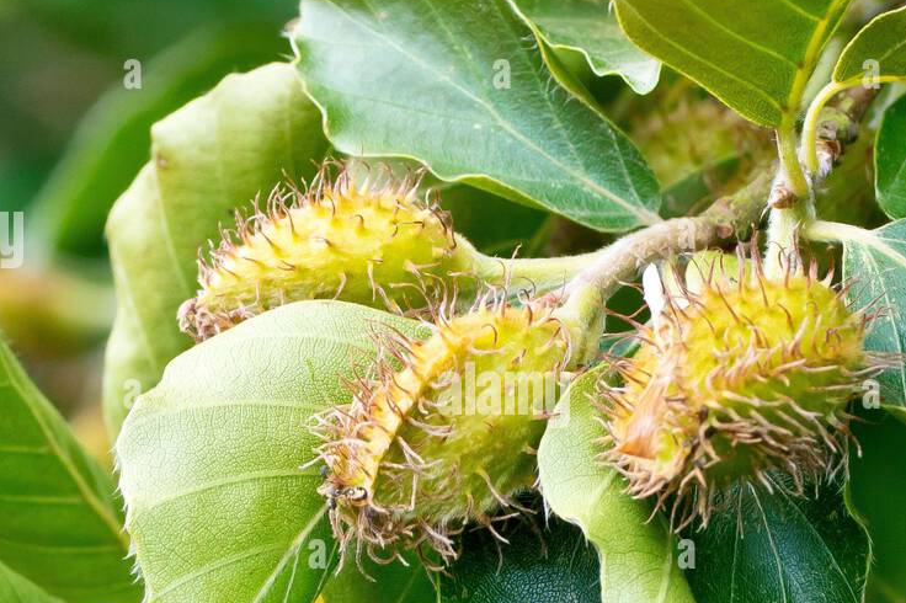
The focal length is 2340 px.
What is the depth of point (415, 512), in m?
0.204
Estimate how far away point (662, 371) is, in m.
0.197
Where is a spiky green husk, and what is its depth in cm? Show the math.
Location: (328, 252)
Edge pixels: (181, 310), (449, 227)
Span in pixels = √((449 − 181)² + (310 − 227)²) = 281 px
Physical span ≈ 2.6 cm
Distance from the camera = focal length × physical span ÷ span in pixels = 2340 × 2.6 ÷ 281 = 21.7 cm
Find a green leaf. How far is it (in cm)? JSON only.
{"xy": [238, 491], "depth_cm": 20.2}
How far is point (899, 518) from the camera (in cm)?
26.1
